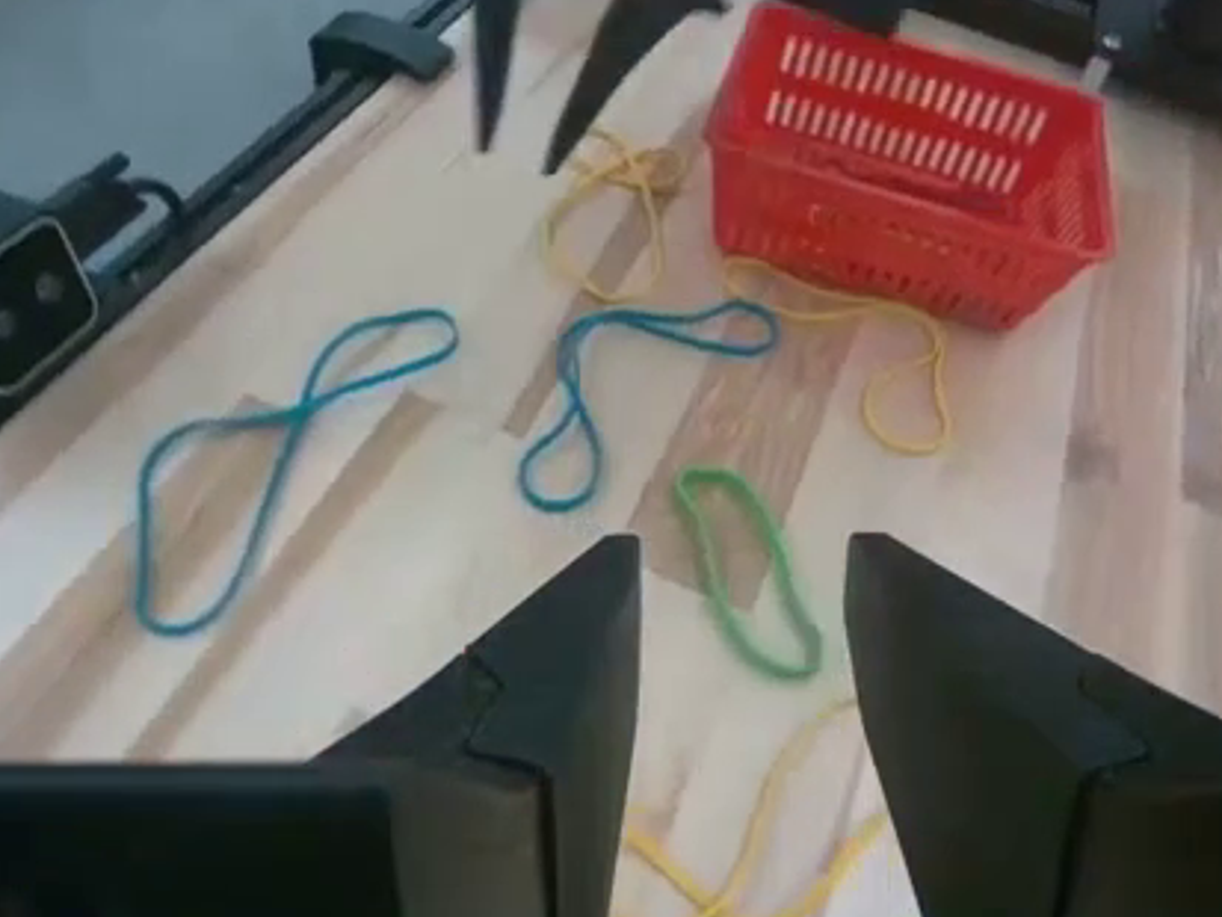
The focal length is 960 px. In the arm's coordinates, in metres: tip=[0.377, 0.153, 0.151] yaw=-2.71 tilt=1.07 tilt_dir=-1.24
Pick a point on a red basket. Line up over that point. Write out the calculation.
Red basket: at (909, 161)
Where the gripper would land: (577, 910)
Gap right in the picture ≈ 0.134 m
Gap up in the picture ≈ 0.316 m
Picture right, in the arm's axes = (cos(yaw), sin(yaw)) = (cos(-2.71), sin(-2.71)) = (-0.908, -0.418)
Picture up, in the arm's axes = (-sin(yaw), cos(yaw)) = (0.418, -0.908)
Move = gap right * picture right + gap up * picture up = 0.134 * (-0.908, -0.418) + 0.316 * (0.418, -0.908) = (0.010, -0.343) m
New position = tip + move = (0.377, 0.153) + (0.010, -0.343) = (0.387, -0.190) m
Length of the move = sqrt(0.010^2 + (-0.343)^2) = 0.343 m
Lined up before moving (within 0.02 m)? 0.343 >= 0.02, so no
